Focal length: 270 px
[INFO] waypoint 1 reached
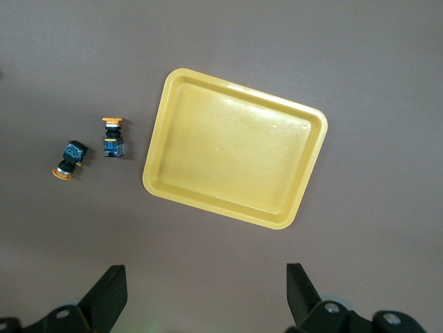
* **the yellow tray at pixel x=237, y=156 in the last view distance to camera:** 579 millimetres.
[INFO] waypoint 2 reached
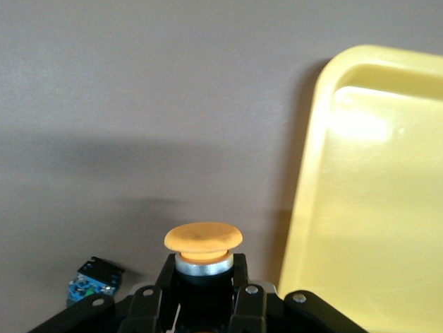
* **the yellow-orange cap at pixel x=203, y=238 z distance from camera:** 131 millimetres.
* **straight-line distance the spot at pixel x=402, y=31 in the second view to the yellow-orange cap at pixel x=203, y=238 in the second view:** 235 millimetres.
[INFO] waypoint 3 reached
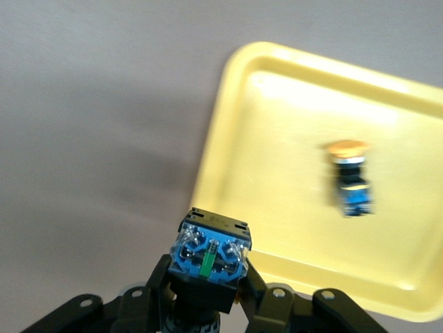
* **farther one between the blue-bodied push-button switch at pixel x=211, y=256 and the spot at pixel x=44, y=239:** The spot at pixel x=44, y=239.
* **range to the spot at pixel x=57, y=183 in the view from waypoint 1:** 602 millimetres.
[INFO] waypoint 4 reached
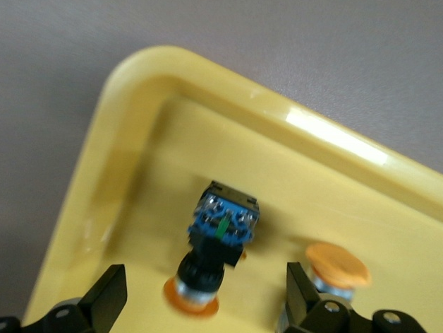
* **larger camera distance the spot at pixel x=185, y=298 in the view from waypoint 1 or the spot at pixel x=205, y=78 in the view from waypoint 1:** The spot at pixel x=185, y=298 in the view from waypoint 1.
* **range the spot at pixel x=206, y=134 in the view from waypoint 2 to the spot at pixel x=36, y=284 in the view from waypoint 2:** 205 millimetres.
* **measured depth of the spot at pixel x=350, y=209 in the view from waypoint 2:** 239 millimetres.
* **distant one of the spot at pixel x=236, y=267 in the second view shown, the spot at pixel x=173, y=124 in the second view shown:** The spot at pixel x=173, y=124 in the second view shown.
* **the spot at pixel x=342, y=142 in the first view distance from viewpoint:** 568 millimetres.
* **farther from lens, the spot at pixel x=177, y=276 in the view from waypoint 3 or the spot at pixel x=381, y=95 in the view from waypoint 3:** The spot at pixel x=381, y=95 in the view from waypoint 3.
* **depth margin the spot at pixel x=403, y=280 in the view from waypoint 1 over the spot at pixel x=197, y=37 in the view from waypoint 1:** 93 millimetres.
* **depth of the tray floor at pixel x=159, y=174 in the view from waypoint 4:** 182 millimetres.
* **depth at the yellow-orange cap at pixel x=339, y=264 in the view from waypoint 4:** 162 millimetres.
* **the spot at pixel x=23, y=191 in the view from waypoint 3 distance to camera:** 359 millimetres.
